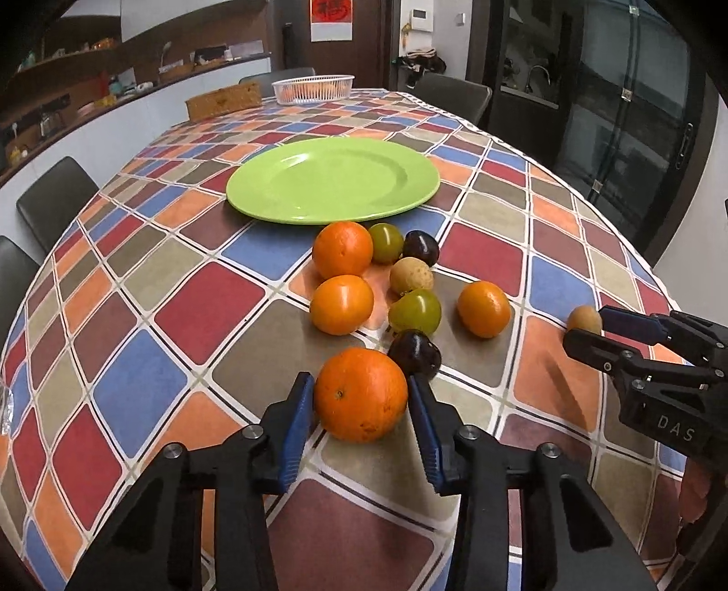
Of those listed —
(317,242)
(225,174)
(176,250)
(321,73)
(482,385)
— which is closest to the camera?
(482,385)

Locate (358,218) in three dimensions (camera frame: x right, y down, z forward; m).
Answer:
(-0.002, -0.066, 0.196)

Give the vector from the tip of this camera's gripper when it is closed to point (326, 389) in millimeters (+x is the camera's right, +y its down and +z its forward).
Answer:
(-14, -3, -22)

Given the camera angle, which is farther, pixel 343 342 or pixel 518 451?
pixel 343 342

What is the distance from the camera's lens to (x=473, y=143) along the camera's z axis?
40.8 centimetres

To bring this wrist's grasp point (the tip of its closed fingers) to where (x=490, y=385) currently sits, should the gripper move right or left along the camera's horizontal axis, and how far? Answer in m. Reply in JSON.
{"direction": "right", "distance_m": 0.071}

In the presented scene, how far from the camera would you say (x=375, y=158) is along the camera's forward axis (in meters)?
0.303

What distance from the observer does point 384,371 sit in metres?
0.107

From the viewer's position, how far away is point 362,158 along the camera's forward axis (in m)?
0.307

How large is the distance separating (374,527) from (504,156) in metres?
0.512

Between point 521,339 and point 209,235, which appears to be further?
point 209,235

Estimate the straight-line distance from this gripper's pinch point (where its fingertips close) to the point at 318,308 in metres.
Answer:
0.043

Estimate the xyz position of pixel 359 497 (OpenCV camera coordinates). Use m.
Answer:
(-0.001, 0.083, 0.103)

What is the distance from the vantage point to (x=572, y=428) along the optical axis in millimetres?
116

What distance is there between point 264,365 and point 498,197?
292 mm

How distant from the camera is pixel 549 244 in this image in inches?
8.76

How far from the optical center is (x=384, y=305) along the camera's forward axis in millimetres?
171

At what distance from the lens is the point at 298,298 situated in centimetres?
17.4

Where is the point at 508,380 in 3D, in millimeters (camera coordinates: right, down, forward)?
(83, 40, 139)

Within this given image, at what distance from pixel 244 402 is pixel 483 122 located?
7.064 ft

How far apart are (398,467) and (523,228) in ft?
0.794

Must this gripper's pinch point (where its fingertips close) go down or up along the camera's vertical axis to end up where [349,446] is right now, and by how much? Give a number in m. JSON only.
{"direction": "down", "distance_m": 0.029}

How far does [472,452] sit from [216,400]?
0.125m

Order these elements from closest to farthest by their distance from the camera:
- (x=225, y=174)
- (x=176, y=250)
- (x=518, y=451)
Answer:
(x=518, y=451), (x=176, y=250), (x=225, y=174)

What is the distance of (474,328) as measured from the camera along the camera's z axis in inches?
5.85

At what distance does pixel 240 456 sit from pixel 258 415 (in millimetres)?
65
